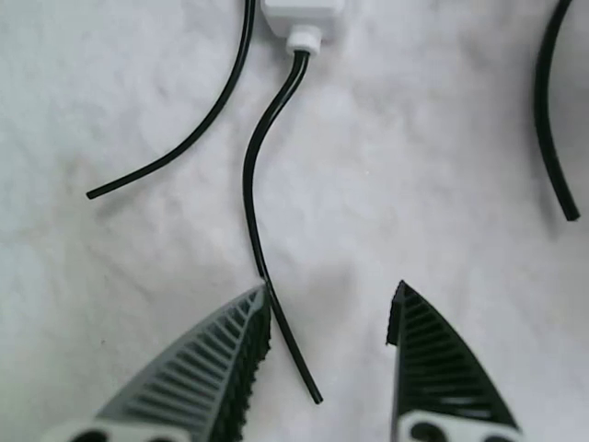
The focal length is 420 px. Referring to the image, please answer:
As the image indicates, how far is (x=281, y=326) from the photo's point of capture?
13.8cm

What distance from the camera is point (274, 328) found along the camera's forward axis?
0.459 ft

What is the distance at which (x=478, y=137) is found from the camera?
12.7 cm

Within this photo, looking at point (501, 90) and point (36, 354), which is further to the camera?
point (36, 354)

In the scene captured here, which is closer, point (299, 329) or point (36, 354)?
point (299, 329)

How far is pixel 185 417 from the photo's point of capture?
82 millimetres

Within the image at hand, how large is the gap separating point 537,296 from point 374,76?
3.26 inches

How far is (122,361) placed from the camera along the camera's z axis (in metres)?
0.15

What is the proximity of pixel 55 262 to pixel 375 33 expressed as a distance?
0.14 meters

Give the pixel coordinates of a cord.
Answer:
(252, 221)

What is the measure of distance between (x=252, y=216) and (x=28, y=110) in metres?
0.10

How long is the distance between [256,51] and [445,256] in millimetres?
89

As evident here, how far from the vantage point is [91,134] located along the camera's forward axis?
0.15 metres

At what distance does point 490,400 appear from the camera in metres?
0.08

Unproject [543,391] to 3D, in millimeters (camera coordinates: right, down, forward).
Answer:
(79, 54, 127)

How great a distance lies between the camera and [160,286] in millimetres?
148

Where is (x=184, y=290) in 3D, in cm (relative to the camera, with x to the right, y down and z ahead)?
(-3.5, 2.6, 14.6)

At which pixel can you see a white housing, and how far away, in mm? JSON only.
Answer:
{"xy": [299, 17], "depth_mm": 125}

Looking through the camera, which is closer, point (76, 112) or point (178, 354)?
point (178, 354)
